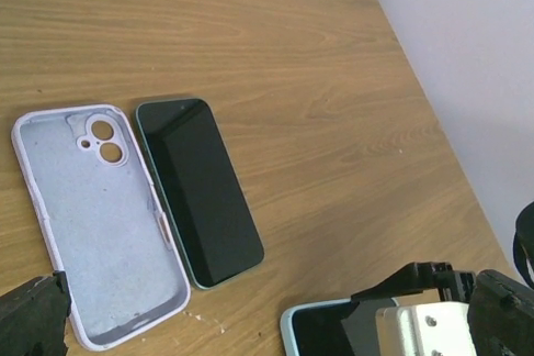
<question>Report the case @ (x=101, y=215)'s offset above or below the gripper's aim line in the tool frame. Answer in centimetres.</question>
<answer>8.9 cm down</answer>
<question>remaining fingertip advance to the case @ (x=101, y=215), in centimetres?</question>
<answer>approx. 16.2 cm</answer>
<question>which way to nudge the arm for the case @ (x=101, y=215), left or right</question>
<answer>left</answer>
